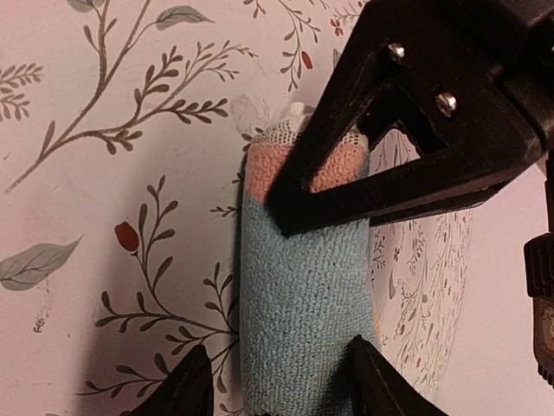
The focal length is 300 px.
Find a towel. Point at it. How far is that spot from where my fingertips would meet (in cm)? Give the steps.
Where the fingertips would meet: at (282, 356), depth ≈ 9.3 cm
Towel: at (306, 301), depth ≈ 9.2 cm
Ahead = object depth − fingertip depth = 9.2 − 9.3 = -0.1 cm
Right of the fingertips ≈ 0.8 cm
Down from the fingertips ≈ -2.1 cm
Straight-line distance = √(ahead² + right² + down²) = √((-0.1)² + 0.8² + (-2.1)²) = 2.2 cm
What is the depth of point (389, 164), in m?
0.227
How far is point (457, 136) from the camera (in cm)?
6.2
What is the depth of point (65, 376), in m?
0.070
